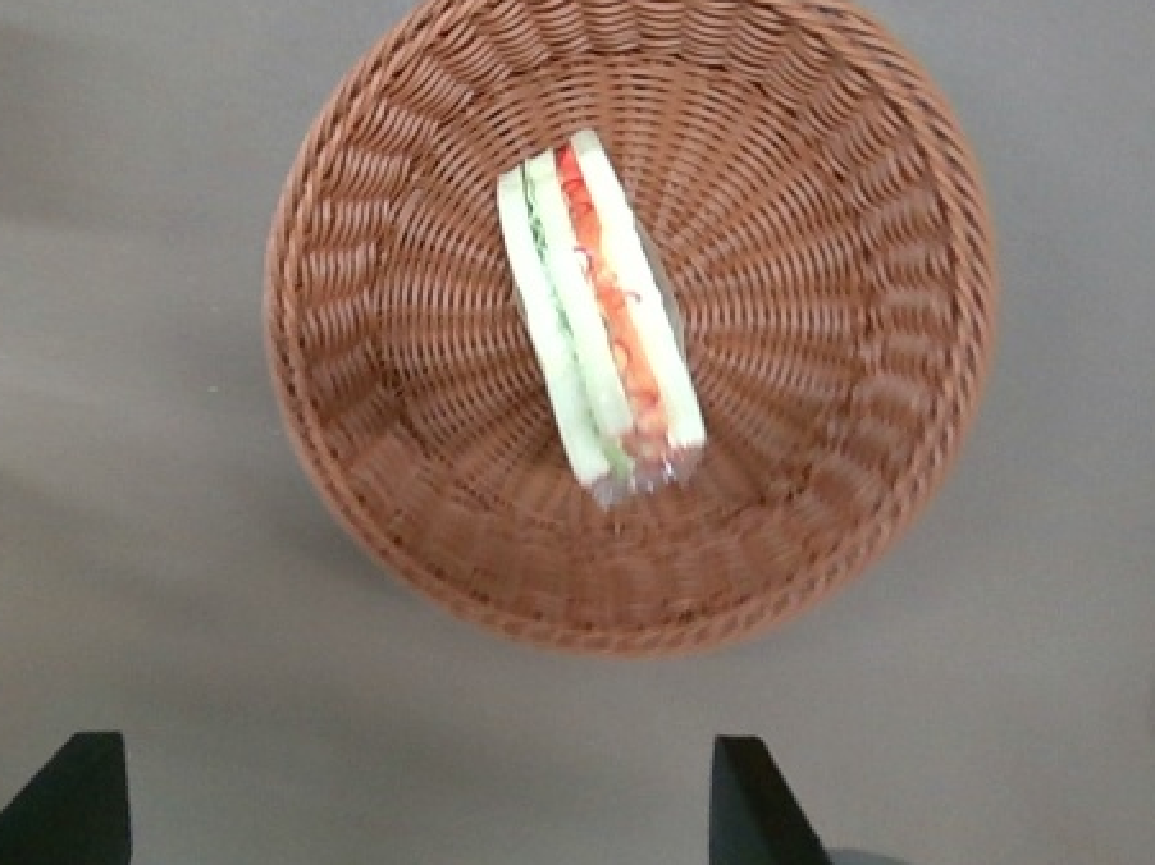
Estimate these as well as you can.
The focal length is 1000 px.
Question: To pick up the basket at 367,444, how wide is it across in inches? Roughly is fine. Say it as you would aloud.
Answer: eleven inches

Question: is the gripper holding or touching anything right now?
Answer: No, the jaws are open and not touching anything.

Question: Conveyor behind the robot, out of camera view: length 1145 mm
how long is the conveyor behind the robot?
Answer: 1145 mm

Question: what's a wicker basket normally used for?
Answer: It's used for holding or carrying things like food.

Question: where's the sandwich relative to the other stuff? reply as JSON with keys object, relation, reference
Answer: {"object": "sandwich", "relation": "in", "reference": "wicker basket"}

